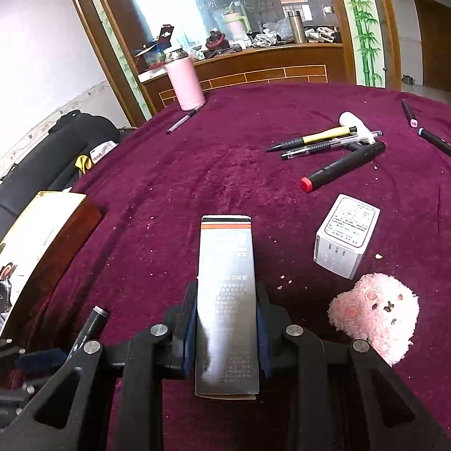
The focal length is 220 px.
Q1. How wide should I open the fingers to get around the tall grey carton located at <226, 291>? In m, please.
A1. Around 0.027m, I'd say.

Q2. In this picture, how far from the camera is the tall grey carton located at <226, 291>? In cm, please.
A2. I'd say 10.0cm.

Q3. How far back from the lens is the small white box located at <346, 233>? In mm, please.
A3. About 128mm.

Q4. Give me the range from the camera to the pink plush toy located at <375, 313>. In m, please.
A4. Its depth is about 0.095m.

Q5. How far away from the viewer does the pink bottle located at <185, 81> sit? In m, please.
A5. It's roughly 0.450m from the lens.

